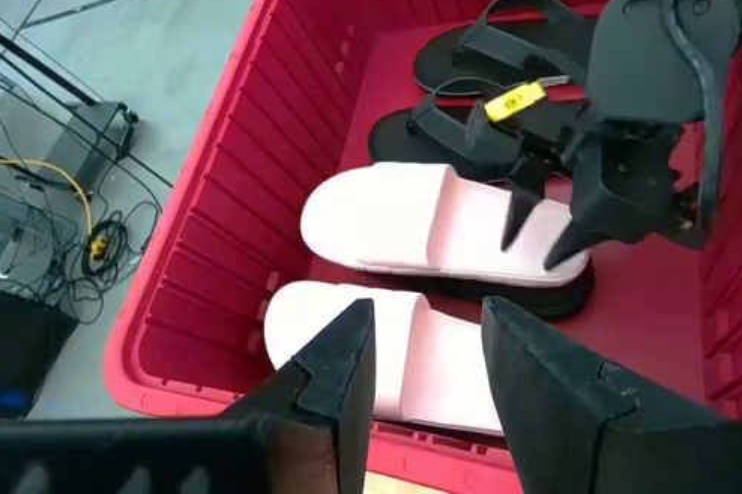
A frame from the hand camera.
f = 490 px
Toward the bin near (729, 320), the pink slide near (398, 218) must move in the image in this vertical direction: down.
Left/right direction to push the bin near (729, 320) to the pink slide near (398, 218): left.
